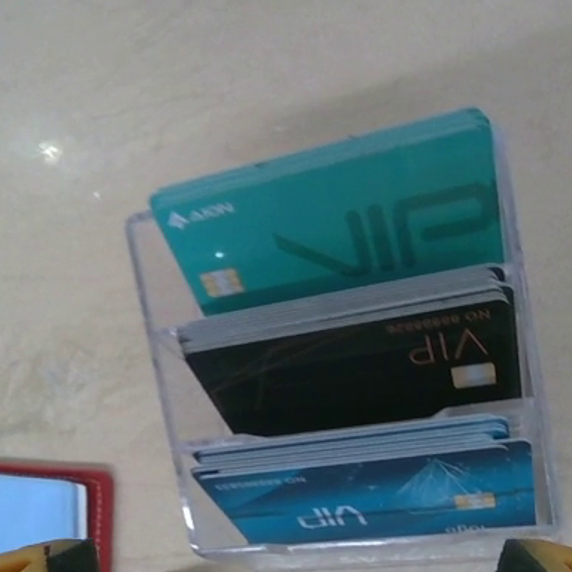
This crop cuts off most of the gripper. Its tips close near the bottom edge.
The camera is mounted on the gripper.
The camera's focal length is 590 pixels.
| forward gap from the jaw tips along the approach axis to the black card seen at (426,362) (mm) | 69 |
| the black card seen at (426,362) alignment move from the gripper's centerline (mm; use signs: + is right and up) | [34, 1] |
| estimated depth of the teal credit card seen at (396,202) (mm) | 146 |
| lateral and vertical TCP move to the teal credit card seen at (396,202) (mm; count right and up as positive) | [24, 41] |
